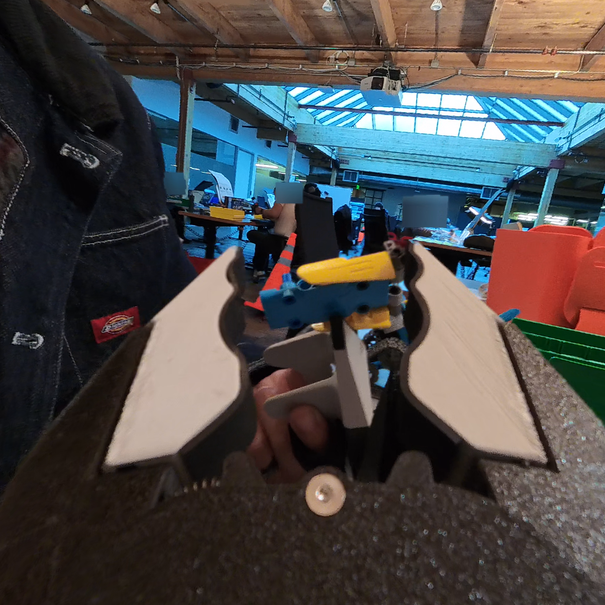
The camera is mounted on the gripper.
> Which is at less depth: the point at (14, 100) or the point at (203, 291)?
point at (203, 291)
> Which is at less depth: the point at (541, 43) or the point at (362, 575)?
point at (362, 575)
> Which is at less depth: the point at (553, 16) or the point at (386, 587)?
point at (386, 587)
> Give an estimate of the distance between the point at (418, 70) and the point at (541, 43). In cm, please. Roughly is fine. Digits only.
153
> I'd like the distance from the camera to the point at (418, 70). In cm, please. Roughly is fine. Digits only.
450
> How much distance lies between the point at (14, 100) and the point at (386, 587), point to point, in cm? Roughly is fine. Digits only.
32
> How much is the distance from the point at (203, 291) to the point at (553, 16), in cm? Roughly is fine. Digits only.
541
